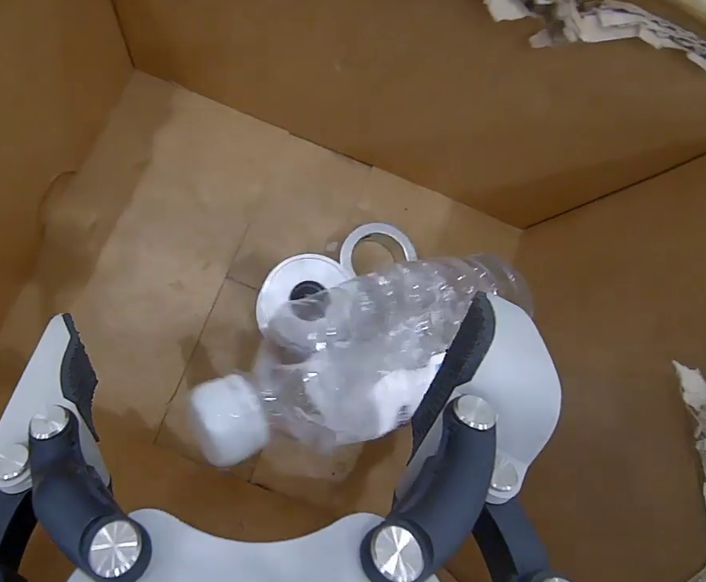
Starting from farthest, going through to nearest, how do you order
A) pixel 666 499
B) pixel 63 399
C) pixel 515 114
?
pixel 515 114 → pixel 666 499 → pixel 63 399

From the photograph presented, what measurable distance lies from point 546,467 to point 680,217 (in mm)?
128

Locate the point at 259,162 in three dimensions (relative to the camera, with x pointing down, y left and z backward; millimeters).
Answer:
(-86, 64, -247)

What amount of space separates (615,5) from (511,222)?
0.161 meters

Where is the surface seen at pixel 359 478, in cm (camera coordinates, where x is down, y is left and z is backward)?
(11.4, -0.2, -23.7)

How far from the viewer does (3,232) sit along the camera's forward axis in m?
0.167

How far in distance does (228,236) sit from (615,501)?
0.228 m

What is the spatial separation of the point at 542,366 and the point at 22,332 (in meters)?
0.256

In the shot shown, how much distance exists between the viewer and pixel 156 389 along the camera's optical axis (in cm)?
21.1

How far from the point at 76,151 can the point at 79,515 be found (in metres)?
0.223

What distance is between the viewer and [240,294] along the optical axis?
0.234 m

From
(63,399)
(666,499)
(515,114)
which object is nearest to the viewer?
(63,399)

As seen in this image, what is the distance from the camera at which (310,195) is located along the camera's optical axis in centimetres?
25.4

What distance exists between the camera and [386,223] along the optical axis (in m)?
0.253

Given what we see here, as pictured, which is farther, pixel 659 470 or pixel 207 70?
pixel 207 70

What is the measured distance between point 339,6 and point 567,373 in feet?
0.662

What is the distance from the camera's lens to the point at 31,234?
190 mm

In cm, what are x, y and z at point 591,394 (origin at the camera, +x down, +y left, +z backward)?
(4.7, -10.7, -19.1)

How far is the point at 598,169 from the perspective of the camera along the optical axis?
0.720ft

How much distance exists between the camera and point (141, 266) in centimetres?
21.8

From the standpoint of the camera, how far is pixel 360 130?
0.238 m

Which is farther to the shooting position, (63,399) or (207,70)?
(207,70)

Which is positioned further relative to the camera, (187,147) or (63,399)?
(187,147)
